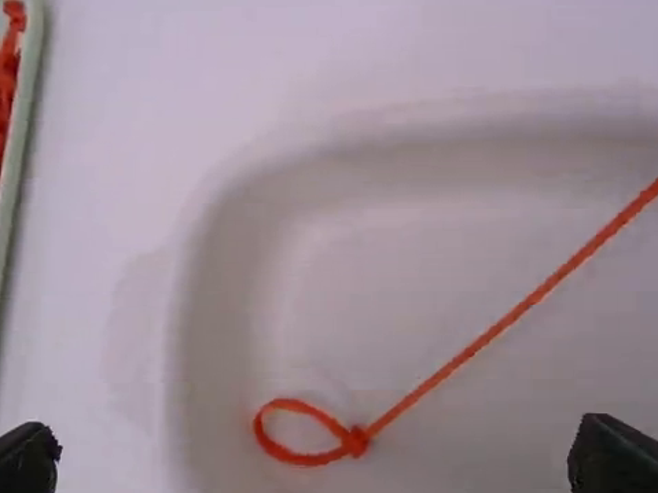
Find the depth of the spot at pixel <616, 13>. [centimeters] ~19.0 centimeters
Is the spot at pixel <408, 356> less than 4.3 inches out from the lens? no
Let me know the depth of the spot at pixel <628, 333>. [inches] ~6.6 inches
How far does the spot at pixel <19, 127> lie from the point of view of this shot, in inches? ~11.0 inches
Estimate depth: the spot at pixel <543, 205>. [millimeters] ~182 millimeters
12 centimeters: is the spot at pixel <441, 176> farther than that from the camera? yes
